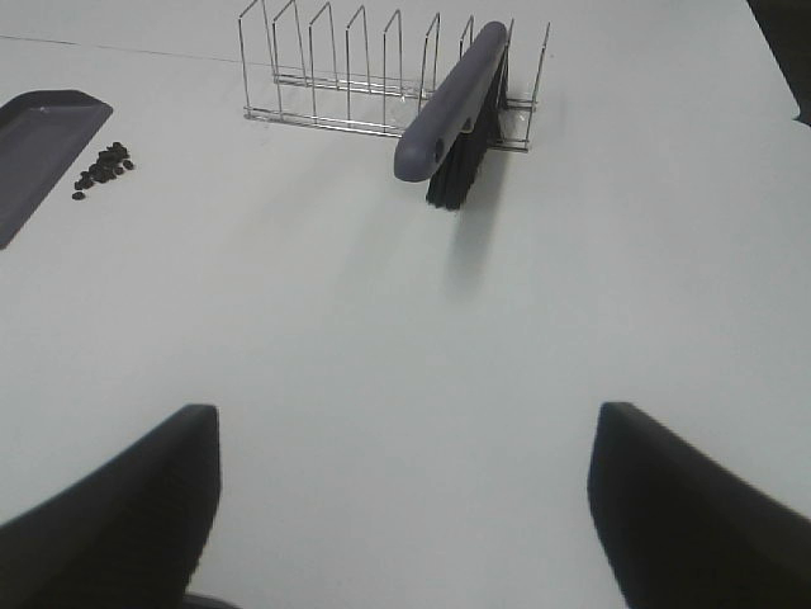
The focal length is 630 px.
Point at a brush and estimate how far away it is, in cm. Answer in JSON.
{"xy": [456, 107], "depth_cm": 45.6}
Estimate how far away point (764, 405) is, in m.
0.435
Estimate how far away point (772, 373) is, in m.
0.454
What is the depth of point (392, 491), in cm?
38.3
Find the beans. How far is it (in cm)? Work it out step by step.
Location: (103, 166)
Edges: (73, 185), (128, 153)
Apparent size = sqrt((128 - 73)**2 + (185 - 153)**2) = 64 px
Physical size ~ 6.0 cm
Distance = focal length * physical size / apparent size = 630 * 6.0 / 64 = 59.1 cm
